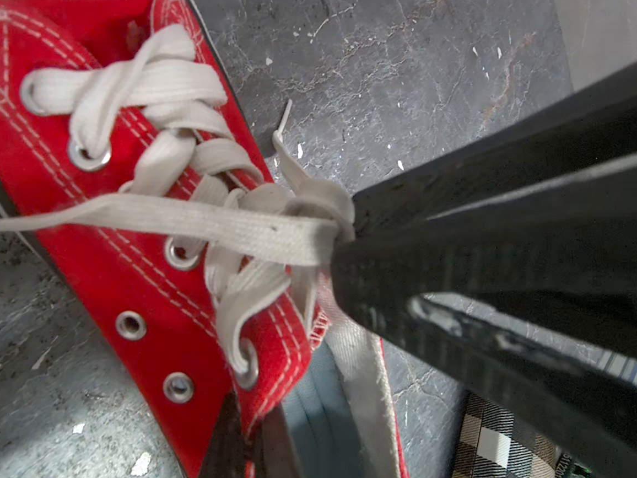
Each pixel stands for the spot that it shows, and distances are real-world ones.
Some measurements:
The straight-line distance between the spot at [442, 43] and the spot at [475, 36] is 60 mm.
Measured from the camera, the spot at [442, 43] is 292 mm away.
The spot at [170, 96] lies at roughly 87 mm from the camera.
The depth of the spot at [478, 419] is 266 mm.
